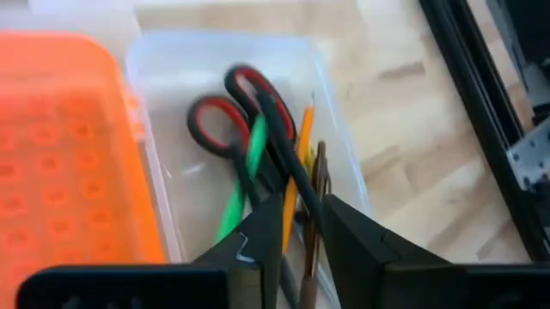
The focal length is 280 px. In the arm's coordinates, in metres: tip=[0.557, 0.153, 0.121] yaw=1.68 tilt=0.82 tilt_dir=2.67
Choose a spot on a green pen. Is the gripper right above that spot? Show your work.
Green pen: pixel (234, 210)
Where the gripper would land: (211, 224)
Offset right in the image ≈ 0.009 m
Offset up in the image ≈ 0.009 m
Image right, in the arm's axes = (cos(yaw), sin(yaw)) = (cos(1.68), sin(1.68)) = (-0.109, 0.994)
Image up, in the arm's axes = (-sin(yaw), cos(yaw)) = (-0.994, -0.109)
Move = offset right · image right + offset up · image up = 0.009 · (-0.109, 0.994) + 0.009 · (-0.994, -0.109) = (-0.010, 0.008) m
Goal = tip + move = (0.557, 0.153) + (-0.010, 0.008) = (0.547, 0.161) m
Distance to move = √((-0.010)² + 0.008²) = 0.013 m
Lined up (within 0.02 m)? 0.013 < 0.02, so yes
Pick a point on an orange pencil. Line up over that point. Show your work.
Orange pencil: pixel (290, 193)
Where the gripper would land: (211, 224)
Offset right in the image ≈ 0.046 m
Offset up in the image ≈ 0.021 m
Image right, in the arm's axes = (cos(yaw), sin(yaw)) = (cos(1.68), sin(1.68)) = (-0.109, 0.994)
Image up, in the arm's axes = (-sin(yaw), cos(yaw)) = (-0.994, -0.109)
Move = offset right · image right + offset up · image up = 0.046 · (-0.109, 0.994) + 0.021 · (-0.994, -0.109) = (-0.026, 0.043) m
Goal = tip + move = (0.557, 0.153) + (-0.026, 0.043) = (0.531, 0.196) m
Distance to move = √((-0.026)² + 0.043²) = 0.050 m
Lined up before the move (within 0.02 m)? 0.050 ≥ 0.02, so no
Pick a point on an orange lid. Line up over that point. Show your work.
Orange lid: pixel (79, 220)
Where the gripper would land: (211, 224)
Offset right in the image ≈ -0.083 m
Offset up in the image ≈ -0.001 m
Image right, in the arm's axes = (cos(yaw), sin(yaw)) = (cos(1.68), sin(1.68)) = (-0.109, 0.994)
Image up, in the arm's axes = (-sin(yaw), cos(yaw)) = (-0.994, -0.109)
Move = offset right · image right + offset up · image up = -0.083 · (-0.109, 0.994) + (-0.001) · (-0.994, -0.109) = (0.010, -0.082) m
Goal = tip + move = (0.557, 0.153) + (0.010, -0.082) = (0.567, 0.071) m
Distance to move = √(0.010² + (-0.082)²) = 0.083 m
Lined up before the move (within 0.02 m)? 0.083 ≥ 0.02, so no
